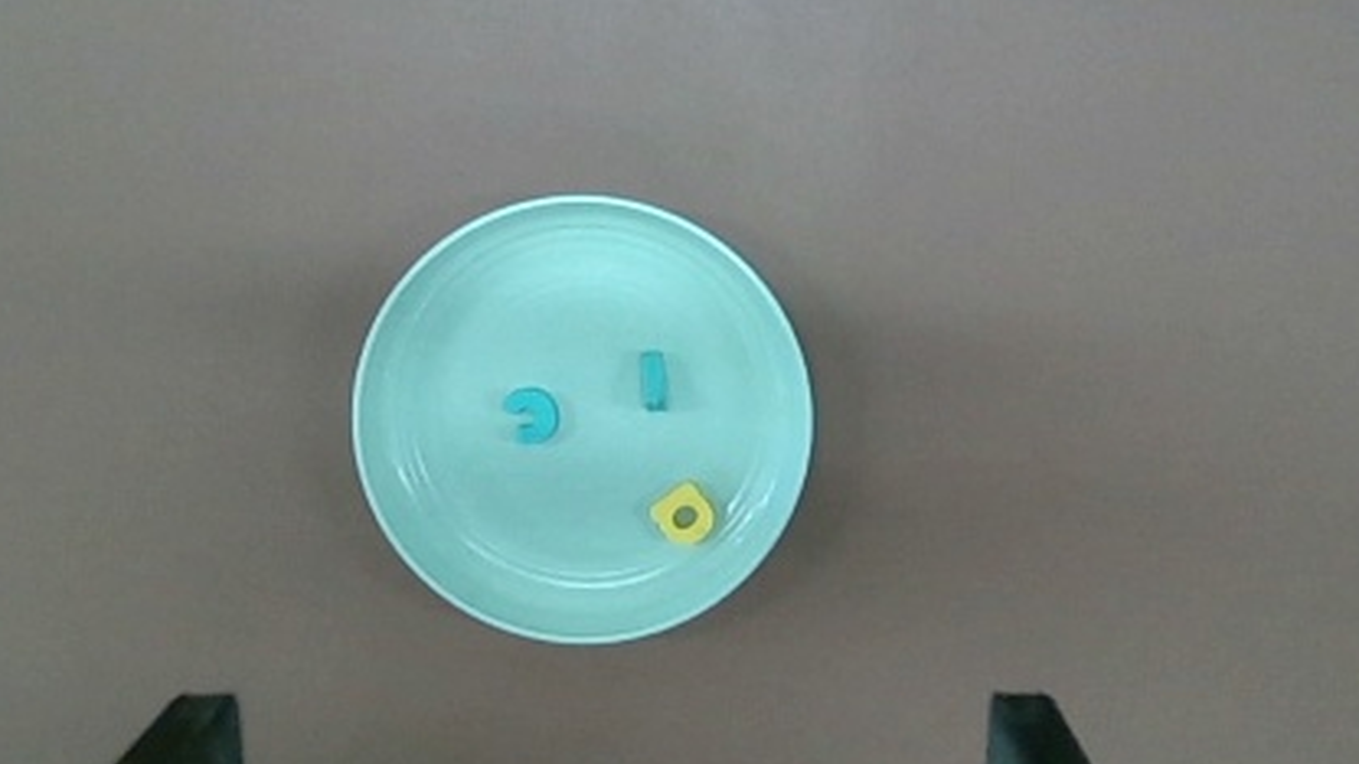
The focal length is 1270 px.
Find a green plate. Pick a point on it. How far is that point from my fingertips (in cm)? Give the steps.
Where the fingertips would meet: pixel (619, 721), depth ≈ 16.4 cm
Green plate: pixel (553, 295), depth ≈ 55.6 cm
Ahead = object depth − fingertip depth = 55.6 − 16.4 = 39.2 cm
Right of the fingertips ≈ -5.3 cm
Down from the fingertips ≈ -3.9 cm
Straight-line distance = √(ahead² + right² + down²) = √(39.2² + (-5.3)² + (-3.9)²) = 39.7 cm
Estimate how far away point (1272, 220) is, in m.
0.56
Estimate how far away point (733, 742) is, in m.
0.58
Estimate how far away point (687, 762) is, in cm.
58.6
